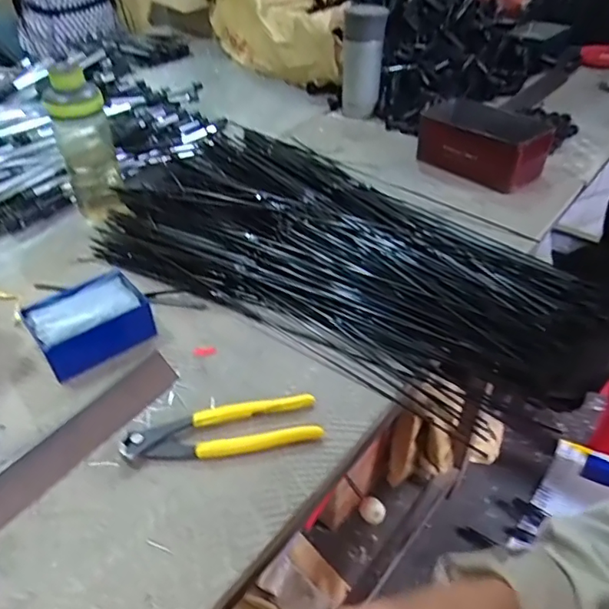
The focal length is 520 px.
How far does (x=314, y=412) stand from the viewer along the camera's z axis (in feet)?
1.51

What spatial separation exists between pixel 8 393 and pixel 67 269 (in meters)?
0.22

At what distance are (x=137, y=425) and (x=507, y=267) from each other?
0.40 metres

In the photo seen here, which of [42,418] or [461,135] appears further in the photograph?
[461,135]

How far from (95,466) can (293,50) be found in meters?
1.06

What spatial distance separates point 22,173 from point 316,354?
1.731ft

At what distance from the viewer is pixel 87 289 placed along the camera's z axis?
1.788 feet

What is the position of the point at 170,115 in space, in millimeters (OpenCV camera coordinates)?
(-224, -316, 878)

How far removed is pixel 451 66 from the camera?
1050 mm

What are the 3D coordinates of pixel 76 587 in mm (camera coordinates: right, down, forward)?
(-158, 196, 349)

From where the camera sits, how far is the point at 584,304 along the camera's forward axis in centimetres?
52.1

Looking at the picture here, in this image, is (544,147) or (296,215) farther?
(544,147)

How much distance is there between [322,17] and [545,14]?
0.49m

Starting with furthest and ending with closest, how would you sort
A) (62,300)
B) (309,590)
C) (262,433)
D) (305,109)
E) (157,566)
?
(305,109), (309,590), (62,300), (262,433), (157,566)

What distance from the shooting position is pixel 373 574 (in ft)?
3.27

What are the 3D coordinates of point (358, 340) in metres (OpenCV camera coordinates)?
(0.053, 0.036, 0.522)

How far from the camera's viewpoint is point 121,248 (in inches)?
25.96

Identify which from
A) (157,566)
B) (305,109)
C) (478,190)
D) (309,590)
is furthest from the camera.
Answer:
(305,109)

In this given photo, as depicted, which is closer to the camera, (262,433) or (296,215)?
(262,433)

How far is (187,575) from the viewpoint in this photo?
35.4 centimetres

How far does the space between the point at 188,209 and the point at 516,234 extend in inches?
16.34

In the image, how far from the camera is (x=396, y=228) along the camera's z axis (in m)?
0.62

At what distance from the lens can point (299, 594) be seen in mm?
998
